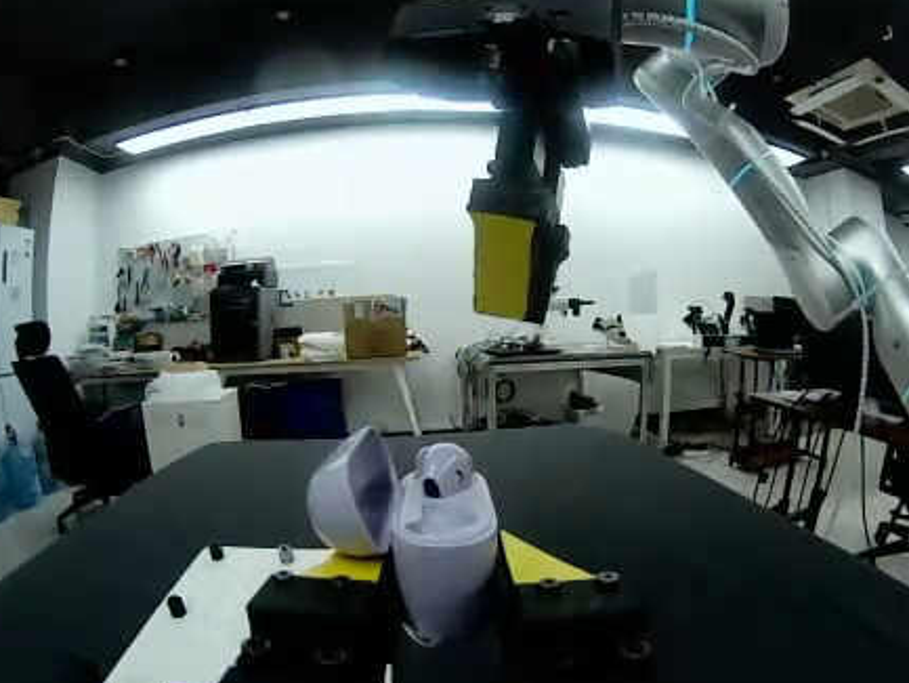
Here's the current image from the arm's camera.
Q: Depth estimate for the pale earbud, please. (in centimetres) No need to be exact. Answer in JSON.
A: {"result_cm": 11}
